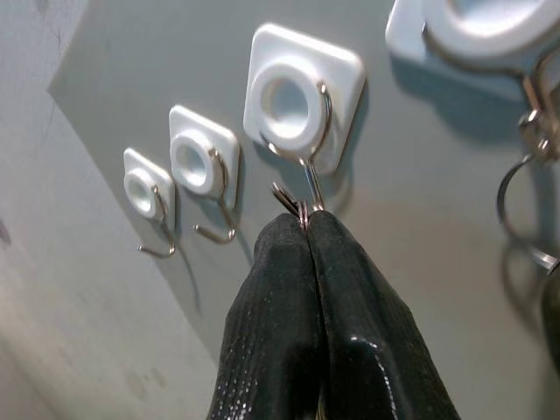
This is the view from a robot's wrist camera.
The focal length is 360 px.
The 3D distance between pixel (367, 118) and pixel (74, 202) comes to 282 mm.
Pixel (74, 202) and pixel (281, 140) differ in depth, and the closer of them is pixel (281, 140).
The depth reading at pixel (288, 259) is 70 mm.
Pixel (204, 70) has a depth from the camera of 148 mm.
